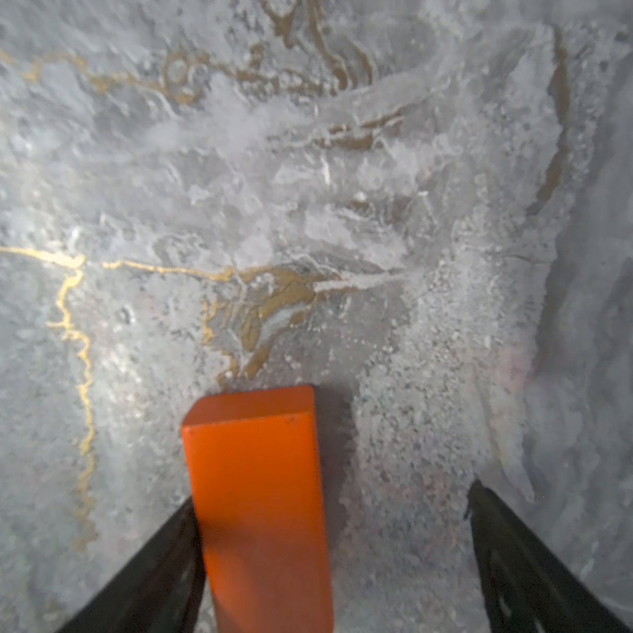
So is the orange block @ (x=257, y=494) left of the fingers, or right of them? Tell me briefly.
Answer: Left!
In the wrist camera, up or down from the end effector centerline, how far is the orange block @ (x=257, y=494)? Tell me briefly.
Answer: Moving 22mm up aligns it.
